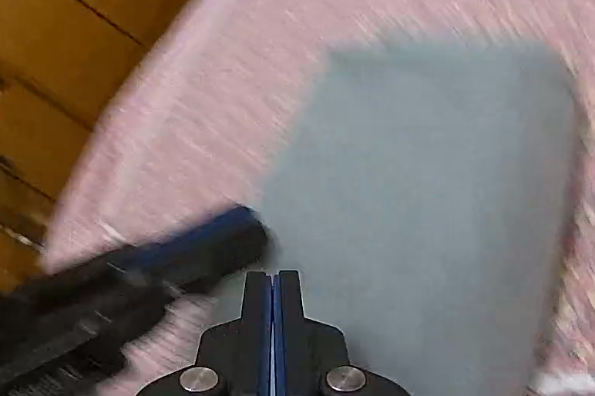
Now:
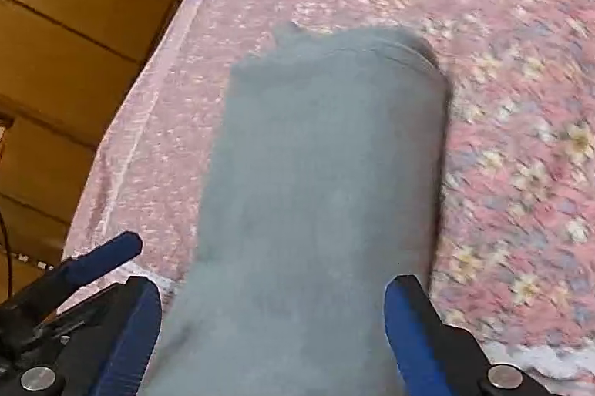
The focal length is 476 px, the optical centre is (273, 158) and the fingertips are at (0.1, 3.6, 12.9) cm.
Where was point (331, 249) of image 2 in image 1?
[438, 268]
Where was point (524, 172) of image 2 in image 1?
out of view
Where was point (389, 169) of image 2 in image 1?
[520, 192]
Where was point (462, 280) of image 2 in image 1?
out of view
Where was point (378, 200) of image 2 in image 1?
[504, 224]
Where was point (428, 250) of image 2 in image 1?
[552, 279]
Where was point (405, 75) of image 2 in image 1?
[543, 97]
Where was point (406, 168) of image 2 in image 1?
[539, 193]
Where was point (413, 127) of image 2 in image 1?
[549, 151]
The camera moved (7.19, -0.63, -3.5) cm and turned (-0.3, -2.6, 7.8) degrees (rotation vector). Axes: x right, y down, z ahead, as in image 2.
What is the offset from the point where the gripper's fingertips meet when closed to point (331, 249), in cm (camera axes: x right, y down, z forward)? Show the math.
Match in image 1: (438, 268)
Lens distortion: too large to triangulate
Depth by eye ≈ 20.8 cm
Right of the camera = (x − centre x) × depth / focal length = (331 − 273) × 20.8 / 476 = 2.5 cm
Down from the camera = (y − centre y) × depth / focal length = (249 − 158) × 20.8 / 476 = 4.0 cm
From the fingertips = (right, down, depth) − fingertips = (2.5, 4.0, 20.8) − (0.1, 3.6, 12.9) = (2.4, 0.4, 7.9) cm
Between the fingers? no
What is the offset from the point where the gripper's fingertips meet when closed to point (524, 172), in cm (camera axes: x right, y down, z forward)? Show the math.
Match in image 1: out of view, so can't triangulate
Depth by eye ≈ 18.1 cm
Right of the camera ≈ 10.6 cm
Down from the camera ≈ 0.6 cm
From the fingertips = (right, down, depth) − fingertips = (10.6, 0.6, 18.1) − (0.1, 3.6, 12.9) = (10.5, -3.0, 5.2) cm
Between the fingers? no
